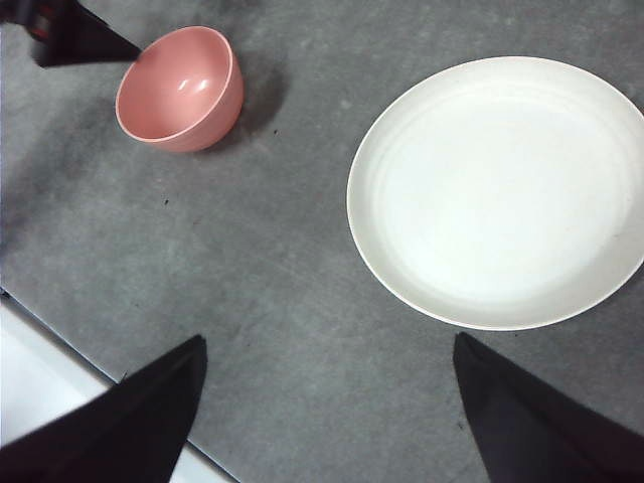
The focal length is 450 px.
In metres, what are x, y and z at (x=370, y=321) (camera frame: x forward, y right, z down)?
(0.326, 0.029, 0.059)

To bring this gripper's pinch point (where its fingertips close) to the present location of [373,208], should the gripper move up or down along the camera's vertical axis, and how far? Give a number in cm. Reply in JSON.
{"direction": "up", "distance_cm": 5.4}

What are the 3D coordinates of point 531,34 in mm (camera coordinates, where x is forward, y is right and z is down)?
(367, 162, -166)

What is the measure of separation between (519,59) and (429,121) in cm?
7.6

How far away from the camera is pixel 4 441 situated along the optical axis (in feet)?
1.29

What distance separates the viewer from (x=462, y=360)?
11.5cm

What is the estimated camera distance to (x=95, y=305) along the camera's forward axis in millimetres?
410

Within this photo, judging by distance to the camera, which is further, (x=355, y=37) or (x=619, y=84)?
(x=355, y=37)

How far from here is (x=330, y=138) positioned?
0.39m

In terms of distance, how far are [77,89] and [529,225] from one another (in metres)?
0.51

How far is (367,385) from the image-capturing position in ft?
1.02

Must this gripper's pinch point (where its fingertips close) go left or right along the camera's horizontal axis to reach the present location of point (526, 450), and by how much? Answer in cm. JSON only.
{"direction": "right", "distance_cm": 3.6}

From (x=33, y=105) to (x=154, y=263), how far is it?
307 mm

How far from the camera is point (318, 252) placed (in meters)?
0.36

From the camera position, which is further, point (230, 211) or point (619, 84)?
point (230, 211)

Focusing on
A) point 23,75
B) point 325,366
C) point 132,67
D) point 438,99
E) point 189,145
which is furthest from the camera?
point 23,75

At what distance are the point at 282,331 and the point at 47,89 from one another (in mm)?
447

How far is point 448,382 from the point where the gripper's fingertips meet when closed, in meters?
0.20

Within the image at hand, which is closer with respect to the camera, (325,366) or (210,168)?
(325,366)

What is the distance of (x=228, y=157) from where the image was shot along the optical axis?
1.387 ft

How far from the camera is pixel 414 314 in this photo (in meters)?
0.32

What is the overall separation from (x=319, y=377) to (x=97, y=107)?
1.310ft

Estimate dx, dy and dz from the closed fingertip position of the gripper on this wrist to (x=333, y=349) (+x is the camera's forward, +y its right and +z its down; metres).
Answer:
(0.204, 0.002, 0.050)

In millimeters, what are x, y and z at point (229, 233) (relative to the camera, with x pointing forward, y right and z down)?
(391, -86, -5)

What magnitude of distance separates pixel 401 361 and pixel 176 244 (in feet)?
0.73

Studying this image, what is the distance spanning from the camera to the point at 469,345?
11.2cm

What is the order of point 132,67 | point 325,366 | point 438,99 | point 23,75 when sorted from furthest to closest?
point 23,75, point 132,67, point 438,99, point 325,366
